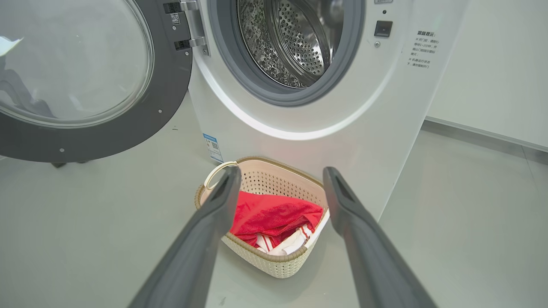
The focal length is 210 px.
(1) So how far away from us is the point at (x=58, y=271) in this picture, in millimetres? Roughly is fine. Don't use digits.
Solution: four hundred sixty-seven millimetres
(2) Point to the basket.
Solution: (x=274, y=261)
